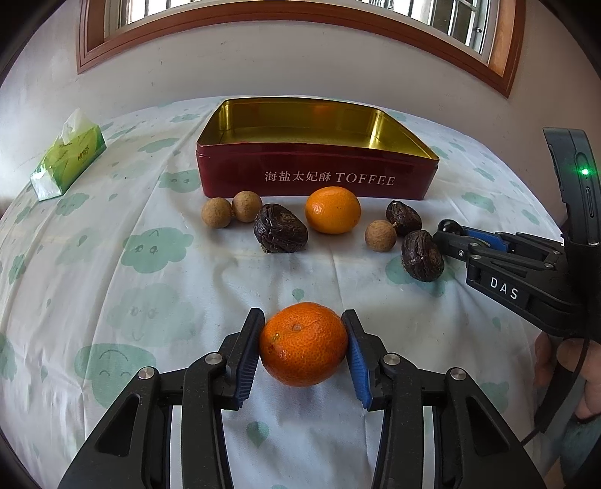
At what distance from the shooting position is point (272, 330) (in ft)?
0.32

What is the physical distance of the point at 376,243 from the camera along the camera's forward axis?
0.524 feet

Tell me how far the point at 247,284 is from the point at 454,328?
14.7 centimetres

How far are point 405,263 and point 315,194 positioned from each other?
0.266ft

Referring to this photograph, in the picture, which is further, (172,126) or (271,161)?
(172,126)

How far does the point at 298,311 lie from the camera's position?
0.10 m

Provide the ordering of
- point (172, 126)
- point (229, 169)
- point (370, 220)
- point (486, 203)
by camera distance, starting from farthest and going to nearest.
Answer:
point (172, 126) > point (486, 203) > point (370, 220) > point (229, 169)

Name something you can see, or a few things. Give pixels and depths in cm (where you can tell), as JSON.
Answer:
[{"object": "green tissue pack", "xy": [69, 158]}, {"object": "mandarin", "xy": [303, 344], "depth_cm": 8.8}]

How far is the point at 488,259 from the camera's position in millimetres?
105

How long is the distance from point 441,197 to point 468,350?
0.19 metres

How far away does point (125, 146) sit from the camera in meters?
0.27

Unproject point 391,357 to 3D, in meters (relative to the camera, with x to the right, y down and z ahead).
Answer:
(0.034, 0.039, 0.076)

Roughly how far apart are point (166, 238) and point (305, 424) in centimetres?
16.0

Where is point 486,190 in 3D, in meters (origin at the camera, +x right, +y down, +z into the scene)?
(0.309, -0.108, 0.286)

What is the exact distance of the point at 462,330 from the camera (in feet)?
0.43

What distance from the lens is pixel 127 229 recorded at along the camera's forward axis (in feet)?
0.53

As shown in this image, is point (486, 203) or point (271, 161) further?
point (486, 203)

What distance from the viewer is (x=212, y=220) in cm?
15.7
